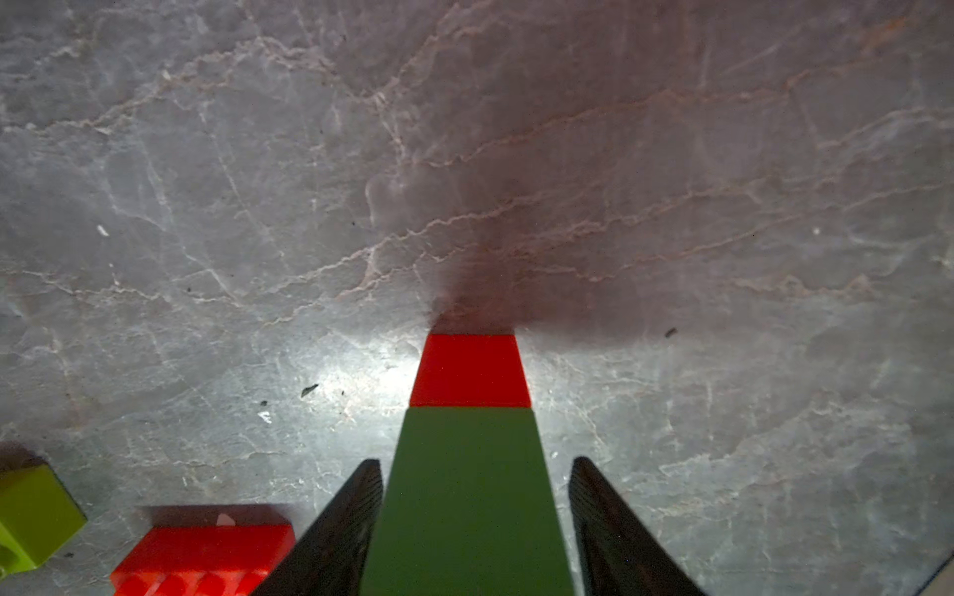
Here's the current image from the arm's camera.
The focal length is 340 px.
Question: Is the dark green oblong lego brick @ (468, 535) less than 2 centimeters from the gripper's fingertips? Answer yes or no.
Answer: no

